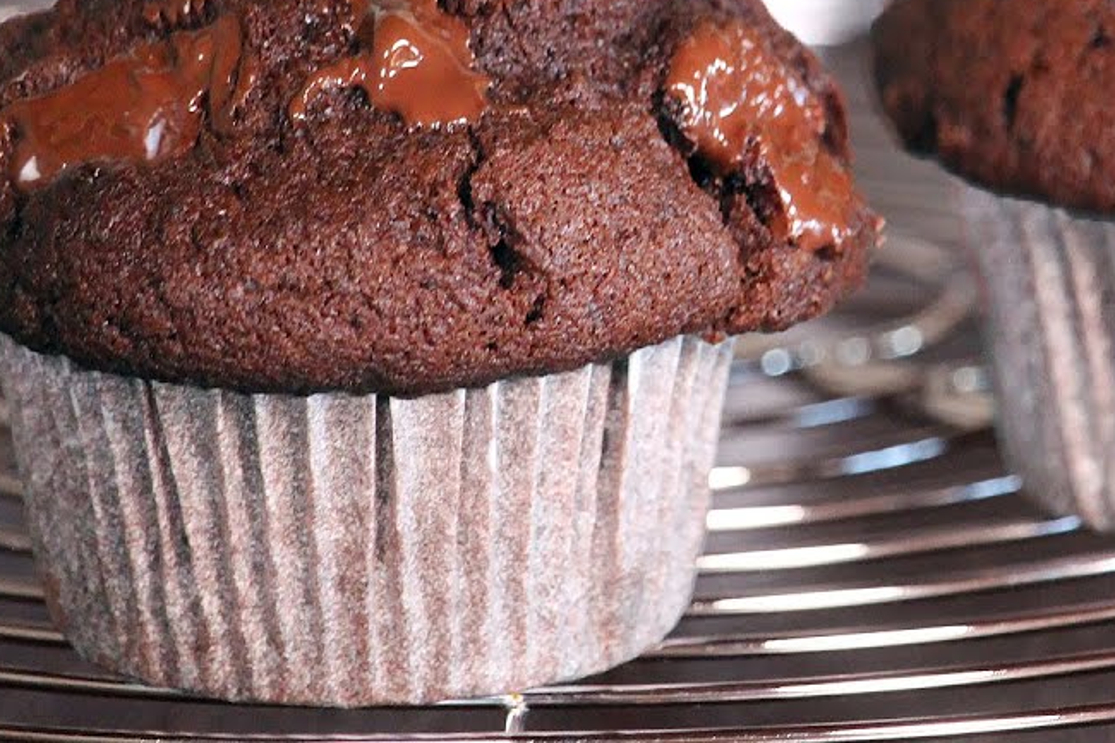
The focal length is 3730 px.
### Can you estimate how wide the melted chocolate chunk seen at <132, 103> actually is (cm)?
0.9

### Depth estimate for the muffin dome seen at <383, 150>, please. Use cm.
29.5

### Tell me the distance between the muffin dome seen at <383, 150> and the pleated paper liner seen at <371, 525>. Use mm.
32

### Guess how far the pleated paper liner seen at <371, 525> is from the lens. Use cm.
30.5

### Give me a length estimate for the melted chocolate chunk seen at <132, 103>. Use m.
0.020

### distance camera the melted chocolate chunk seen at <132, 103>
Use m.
0.297

